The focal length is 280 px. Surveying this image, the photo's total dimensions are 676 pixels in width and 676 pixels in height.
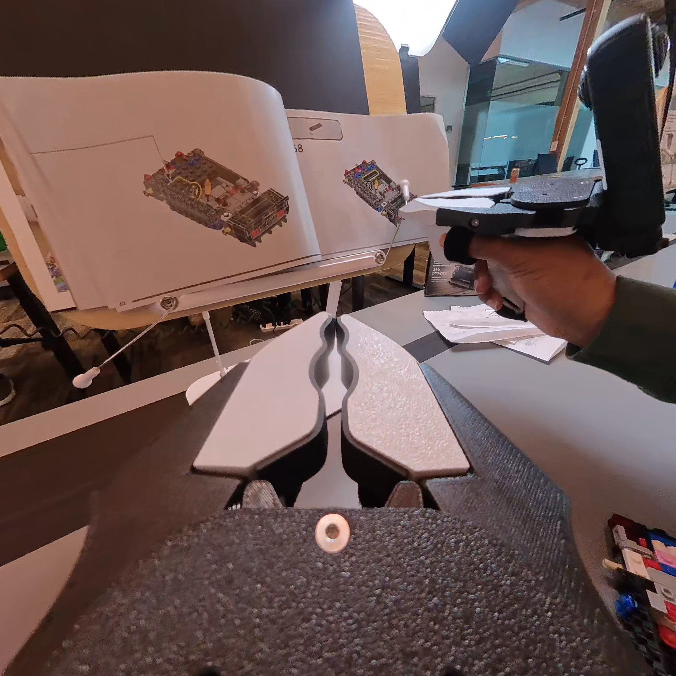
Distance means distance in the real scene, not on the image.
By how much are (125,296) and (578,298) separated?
1.084 ft

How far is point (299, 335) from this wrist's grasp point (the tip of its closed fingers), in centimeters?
3.9

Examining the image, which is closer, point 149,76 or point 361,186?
point 149,76

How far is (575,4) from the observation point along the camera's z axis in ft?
14.678

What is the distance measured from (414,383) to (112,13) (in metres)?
0.291

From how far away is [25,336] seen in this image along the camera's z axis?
2179mm

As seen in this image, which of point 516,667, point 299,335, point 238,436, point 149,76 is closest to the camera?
point 516,667

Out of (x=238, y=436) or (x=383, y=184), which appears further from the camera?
(x=383, y=184)

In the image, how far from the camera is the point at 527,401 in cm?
31.9

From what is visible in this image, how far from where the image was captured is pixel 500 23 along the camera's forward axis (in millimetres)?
384

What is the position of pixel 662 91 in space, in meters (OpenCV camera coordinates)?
(0.791, -0.600, 0.691)

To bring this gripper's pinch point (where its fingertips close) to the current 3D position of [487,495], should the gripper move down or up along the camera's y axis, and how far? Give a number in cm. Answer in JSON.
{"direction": "down", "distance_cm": 4.2}

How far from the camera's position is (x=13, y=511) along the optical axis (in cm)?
24.2

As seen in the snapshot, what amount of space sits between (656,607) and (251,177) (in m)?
0.347

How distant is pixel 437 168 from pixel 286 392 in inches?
12.94

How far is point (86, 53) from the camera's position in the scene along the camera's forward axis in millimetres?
176

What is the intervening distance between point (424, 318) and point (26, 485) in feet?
1.765

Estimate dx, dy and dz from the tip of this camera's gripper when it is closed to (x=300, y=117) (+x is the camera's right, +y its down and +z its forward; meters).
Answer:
(-0.030, -0.178, 0.097)

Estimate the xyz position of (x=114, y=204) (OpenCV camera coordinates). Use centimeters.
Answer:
(-14.2, -8.5, 18.1)

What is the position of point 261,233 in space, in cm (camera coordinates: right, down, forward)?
(-5.7, -7.9, 21.3)

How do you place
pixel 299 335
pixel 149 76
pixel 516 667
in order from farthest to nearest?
1. pixel 149 76
2. pixel 299 335
3. pixel 516 667

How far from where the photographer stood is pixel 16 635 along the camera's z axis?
0.174m

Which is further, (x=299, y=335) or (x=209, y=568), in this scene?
(x=299, y=335)

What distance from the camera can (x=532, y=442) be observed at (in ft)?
0.892

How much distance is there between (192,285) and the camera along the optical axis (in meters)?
0.208

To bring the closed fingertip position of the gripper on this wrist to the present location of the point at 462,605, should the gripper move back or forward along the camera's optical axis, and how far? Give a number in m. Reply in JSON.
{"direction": "back", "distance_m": 0.102}

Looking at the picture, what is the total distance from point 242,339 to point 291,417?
6.394 ft
